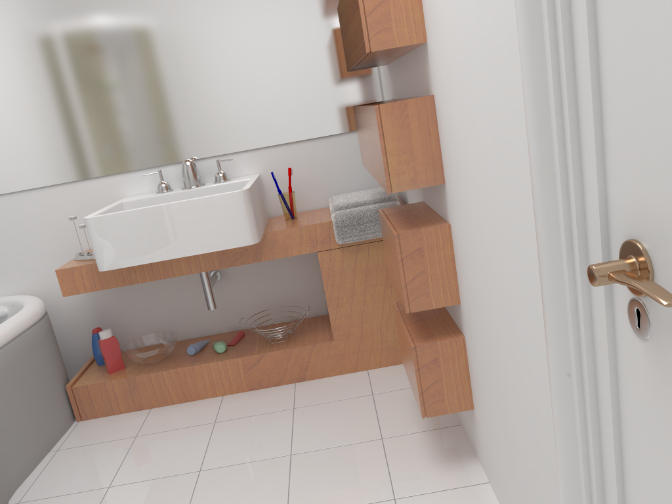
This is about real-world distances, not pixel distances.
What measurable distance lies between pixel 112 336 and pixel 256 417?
805 mm

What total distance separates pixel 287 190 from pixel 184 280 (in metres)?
0.68

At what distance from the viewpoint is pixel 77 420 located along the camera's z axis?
8.66 ft

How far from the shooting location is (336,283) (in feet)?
8.31

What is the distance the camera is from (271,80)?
2654 millimetres

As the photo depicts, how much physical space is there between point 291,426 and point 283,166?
3.91 ft

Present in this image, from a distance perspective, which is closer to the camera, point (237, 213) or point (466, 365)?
point (466, 365)

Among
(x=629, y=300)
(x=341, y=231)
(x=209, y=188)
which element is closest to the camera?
(x=629, y=300)

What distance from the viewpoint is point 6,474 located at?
2138 mm

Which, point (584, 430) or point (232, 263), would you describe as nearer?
point (584, 430)

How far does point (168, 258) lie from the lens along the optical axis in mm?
2284

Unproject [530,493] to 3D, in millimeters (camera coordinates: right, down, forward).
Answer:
(436, 540, 1304)

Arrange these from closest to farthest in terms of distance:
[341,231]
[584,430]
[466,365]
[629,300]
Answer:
[629,300] → [584,430] → [466,365] → [341,231]

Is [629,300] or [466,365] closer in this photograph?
[629,300]

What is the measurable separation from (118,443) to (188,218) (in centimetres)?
98

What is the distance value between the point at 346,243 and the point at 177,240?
2.30ft

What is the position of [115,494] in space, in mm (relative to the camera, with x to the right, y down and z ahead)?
(-774, 853, 2046)

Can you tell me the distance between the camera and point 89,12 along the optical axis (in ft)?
8.39

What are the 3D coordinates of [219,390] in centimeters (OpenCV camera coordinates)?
(-53, 63, 263)

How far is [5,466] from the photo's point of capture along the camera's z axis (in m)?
2.14

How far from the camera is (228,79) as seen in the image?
2.65 m

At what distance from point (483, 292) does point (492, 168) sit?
367 mm

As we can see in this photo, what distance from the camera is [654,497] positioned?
0.70 m
